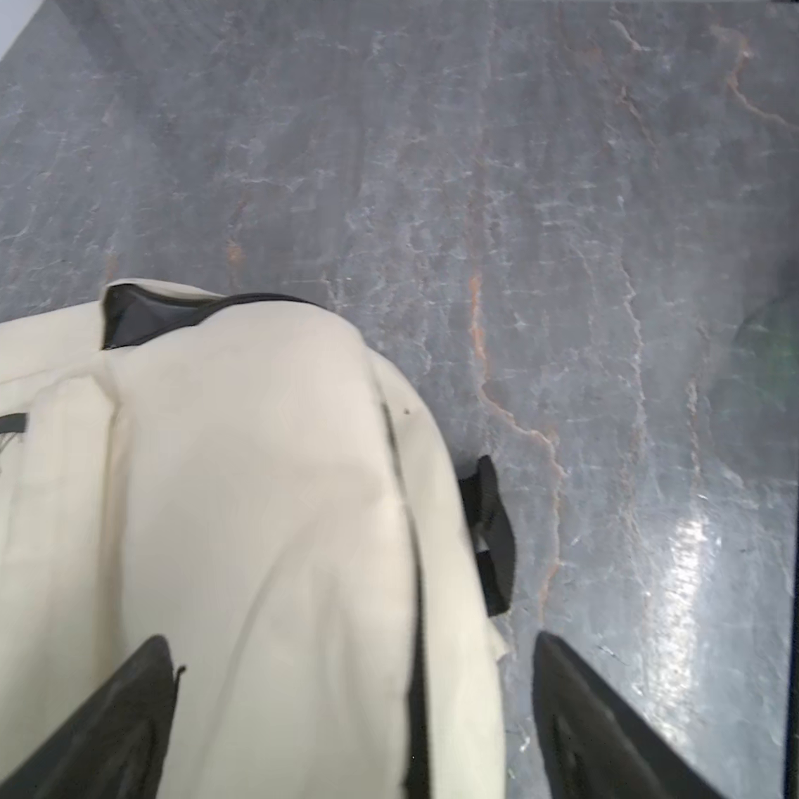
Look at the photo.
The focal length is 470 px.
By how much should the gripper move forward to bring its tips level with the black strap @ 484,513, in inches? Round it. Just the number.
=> 4
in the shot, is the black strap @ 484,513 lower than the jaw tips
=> no
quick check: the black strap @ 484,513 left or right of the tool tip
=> right
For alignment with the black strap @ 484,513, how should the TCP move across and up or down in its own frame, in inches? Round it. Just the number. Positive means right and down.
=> 2, 2
